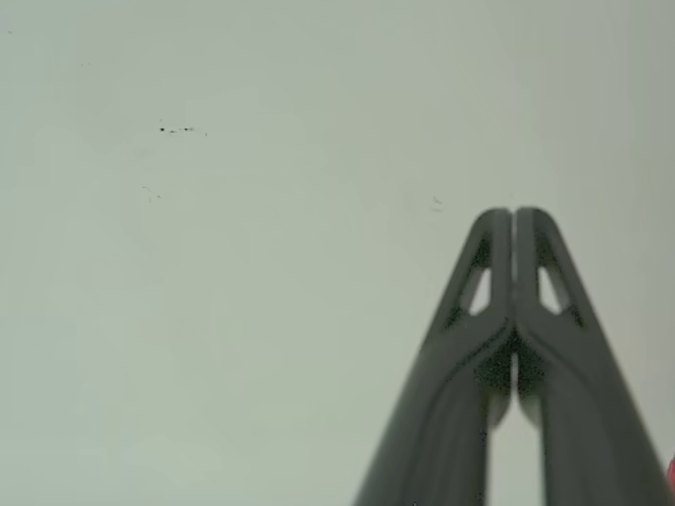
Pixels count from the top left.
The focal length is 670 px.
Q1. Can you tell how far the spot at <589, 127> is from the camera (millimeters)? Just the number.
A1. 570

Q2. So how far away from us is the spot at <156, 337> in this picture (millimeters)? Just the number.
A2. 820

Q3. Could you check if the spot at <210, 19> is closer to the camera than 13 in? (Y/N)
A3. N

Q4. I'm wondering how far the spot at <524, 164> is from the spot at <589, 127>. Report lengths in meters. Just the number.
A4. 0.072

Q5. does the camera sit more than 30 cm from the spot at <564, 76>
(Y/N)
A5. Y

